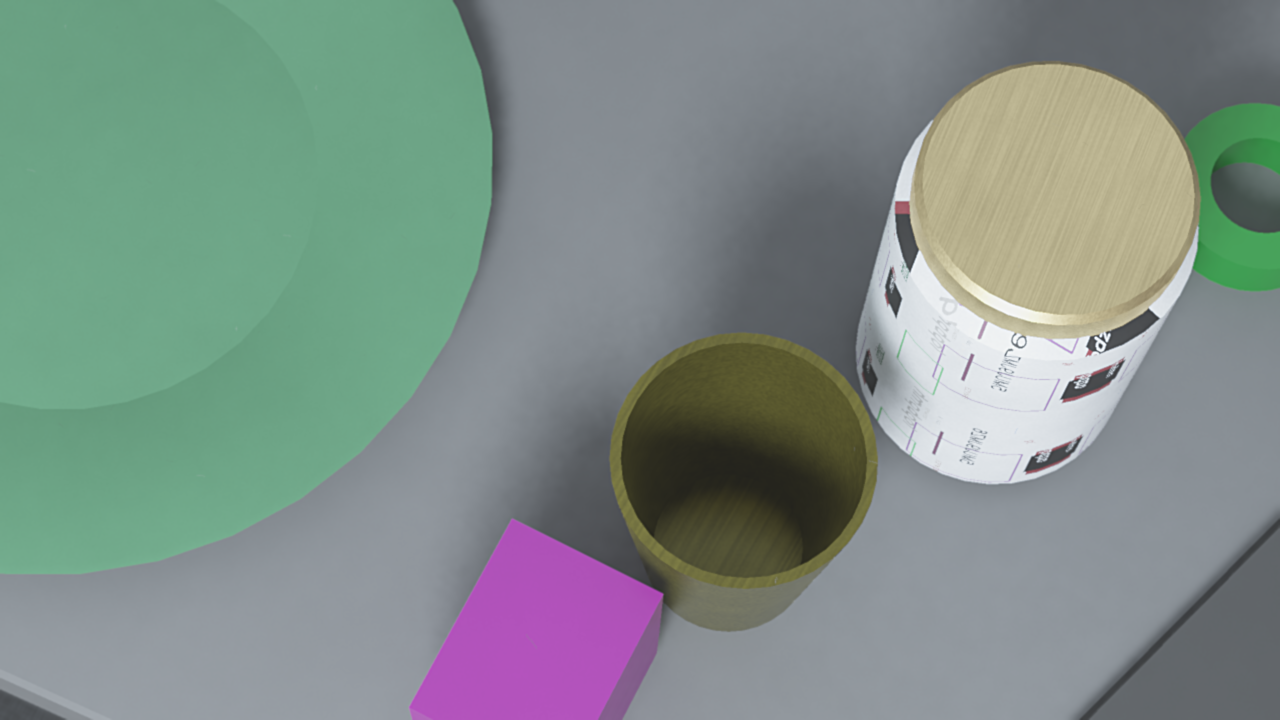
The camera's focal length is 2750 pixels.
Prompt: Verify: the cup at (741, 475) has smaller depth from the camera than the jar at (1025, 269). Yes or no?
Response: No.

Prompt: How far away from the viewer does the point at (1054, 55) sit? Roughly is fine.
Response: About 88 cm.

Prompt: What's the distance from my viewpoint to the point at (892, 164)? Roughly is fine.
Response: About 87 cm.

